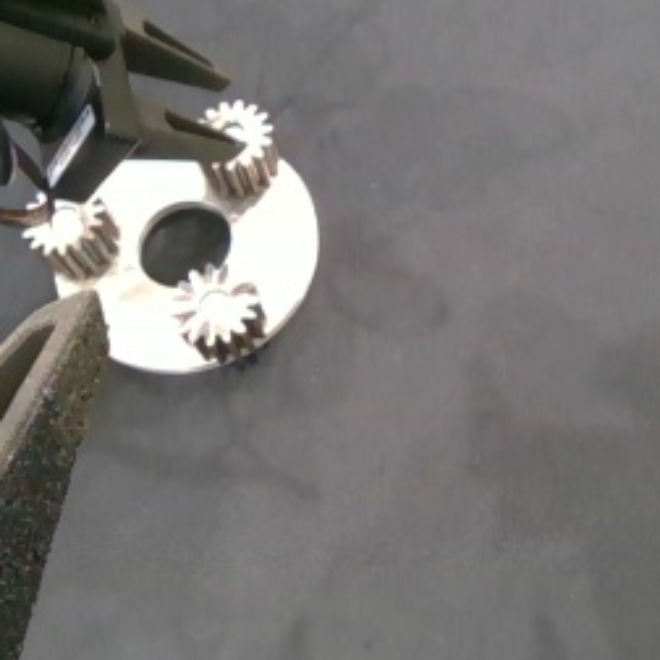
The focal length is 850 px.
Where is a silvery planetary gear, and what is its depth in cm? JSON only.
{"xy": [77, 239], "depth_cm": 41.4}
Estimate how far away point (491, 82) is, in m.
0.467
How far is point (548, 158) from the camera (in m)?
0.446
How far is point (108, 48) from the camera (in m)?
0.333
